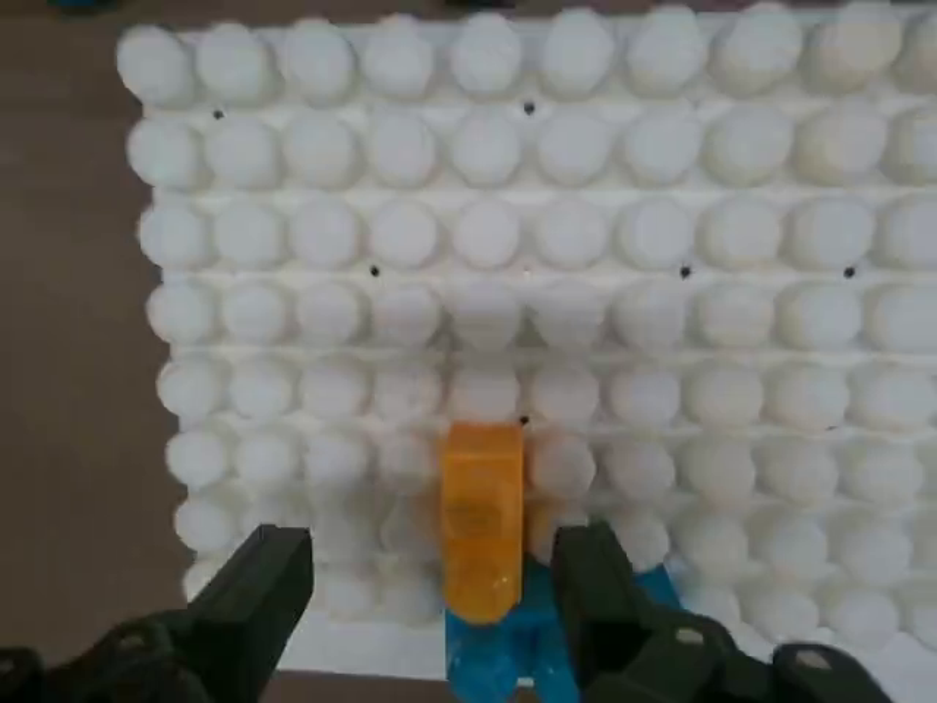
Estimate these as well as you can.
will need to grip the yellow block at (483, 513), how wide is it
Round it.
3 centimetres wide.
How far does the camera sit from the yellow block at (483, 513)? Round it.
Approximately 20 centimetres.
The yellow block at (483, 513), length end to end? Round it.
It comes to about 7 centimetres.
